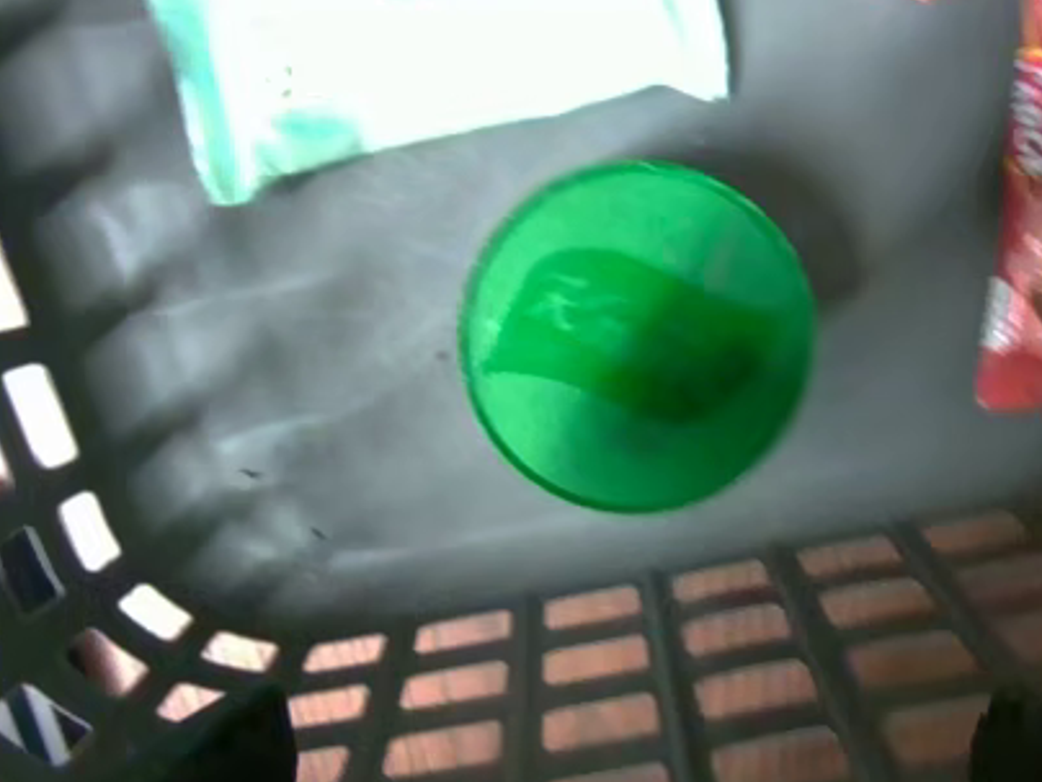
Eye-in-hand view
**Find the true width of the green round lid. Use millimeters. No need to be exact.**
65 mm.

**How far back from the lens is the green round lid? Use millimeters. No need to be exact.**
153 mm.

